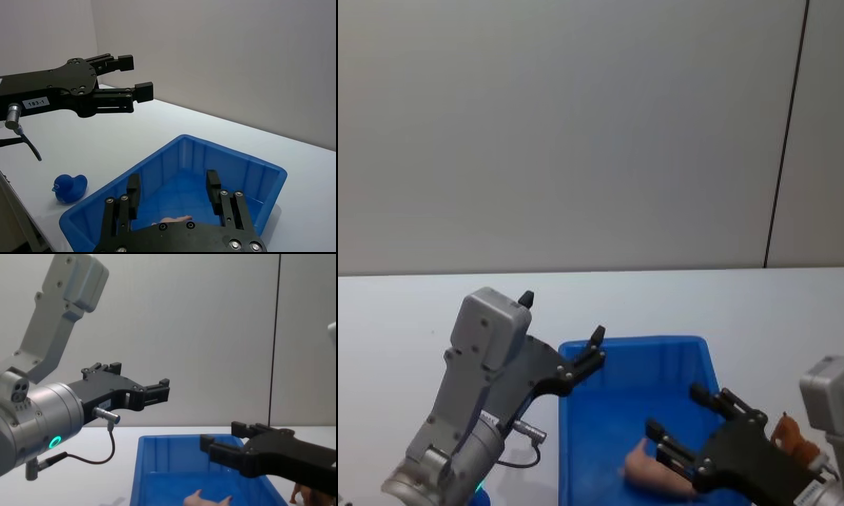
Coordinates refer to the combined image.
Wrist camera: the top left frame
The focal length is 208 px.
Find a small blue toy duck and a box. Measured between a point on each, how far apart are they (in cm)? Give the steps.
Small blue toy duck: pixel (69, 186), depth ≈ 33.9 cm
Box: pixel (184, 142), depth ≈ 38.0 cm
Difference in the image plane ≈ 20.4 cm
Depth difference = 38.0 - 33.9 = 4.1 cm
Total distance = √(difference in the image plane² + depth difference²) = √(20.4² + 4.1²) = 20.8 cm
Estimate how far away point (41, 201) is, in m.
0.360
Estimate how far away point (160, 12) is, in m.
0.622
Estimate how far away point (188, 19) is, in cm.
57.6
